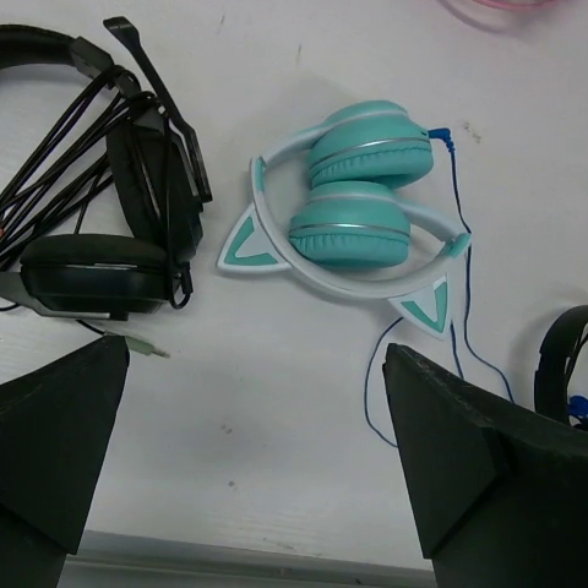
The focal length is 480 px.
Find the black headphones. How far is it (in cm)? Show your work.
Position in the image: (80, 276)
Opposite edges: (34, 28), (54, 315)
Span in the image = sqrt((54 - 34)^2 + (315 - 28)^2) = 288 px
Physical span ≈ 16.8 cm
Depth = focal length * physical span / span in the image = 480 * 16.8 / 288 = 28.0 cm
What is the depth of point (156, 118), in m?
0.287
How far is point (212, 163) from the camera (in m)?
0.354
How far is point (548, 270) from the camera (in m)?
0.459
